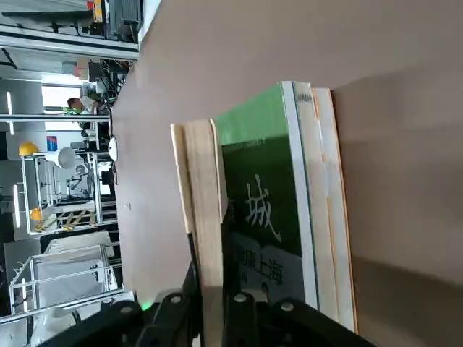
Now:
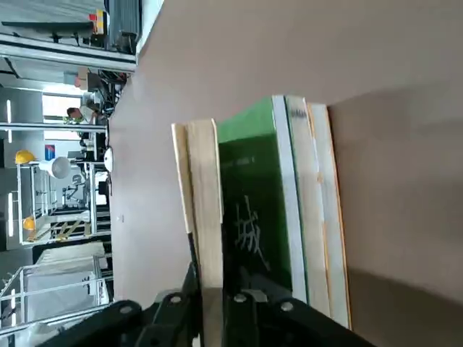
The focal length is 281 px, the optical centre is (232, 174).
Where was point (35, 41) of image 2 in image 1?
[39, 32]
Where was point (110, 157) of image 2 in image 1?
[114, 146]
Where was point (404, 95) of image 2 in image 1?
[401, 78]
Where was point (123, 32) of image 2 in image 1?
[125, 21]
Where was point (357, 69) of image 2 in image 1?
[359, 55]
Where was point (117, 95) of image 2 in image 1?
[119, 84]
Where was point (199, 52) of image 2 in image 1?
[204, 40]
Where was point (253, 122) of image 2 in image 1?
[263, 106]
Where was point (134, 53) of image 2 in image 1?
[136, 42]
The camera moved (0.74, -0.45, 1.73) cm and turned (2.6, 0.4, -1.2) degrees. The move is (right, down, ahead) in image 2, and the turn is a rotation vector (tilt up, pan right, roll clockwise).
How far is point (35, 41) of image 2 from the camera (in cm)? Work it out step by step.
Same point in image 1: (39, 32)
Lens distortion: small
With the camera's turn undone = (39, 32) rotated by (-2.6, -0.4, 1.2) degrees = (43, 43)
Parallax in x = 43 − 35 = 8 px, too small to triangulate
Estimated depth ≈ 68.1 cm
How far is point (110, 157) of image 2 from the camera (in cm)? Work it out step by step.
Same point in image 1: (114, 146)
Lens distortion: small
With the camera's turn undone = (114, 146) rotated by (-2.6, -0.4, 1.2) degrees = (113, 156)
Parallax in x = 113 − 110 = 3 px, too small to triangulate
Estimated depth ≈ 155.8 cm
